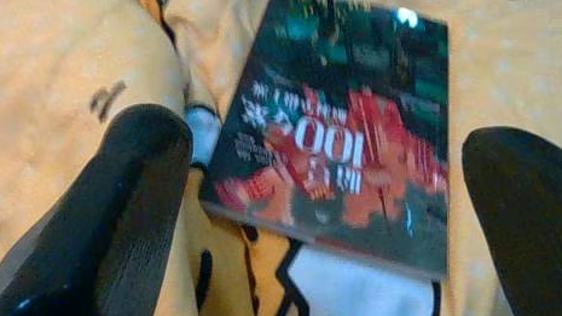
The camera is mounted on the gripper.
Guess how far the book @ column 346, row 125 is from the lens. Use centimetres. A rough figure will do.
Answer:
31 cm
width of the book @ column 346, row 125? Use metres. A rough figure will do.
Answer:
0.14 m
